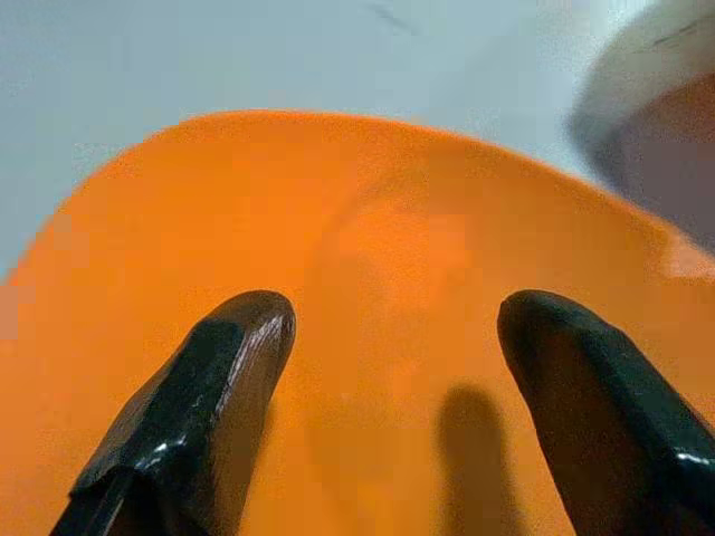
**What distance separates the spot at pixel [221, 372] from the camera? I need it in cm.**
About 6.7 centimeters.

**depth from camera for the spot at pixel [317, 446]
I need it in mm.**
About 114 millimeters.

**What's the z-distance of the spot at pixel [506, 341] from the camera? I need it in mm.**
About 100 millimeters.

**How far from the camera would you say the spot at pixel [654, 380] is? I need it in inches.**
About 2.6 inches.

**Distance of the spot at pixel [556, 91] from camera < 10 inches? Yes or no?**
Yes.

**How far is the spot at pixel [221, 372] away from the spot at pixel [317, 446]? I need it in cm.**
About 5.6 centimeters.

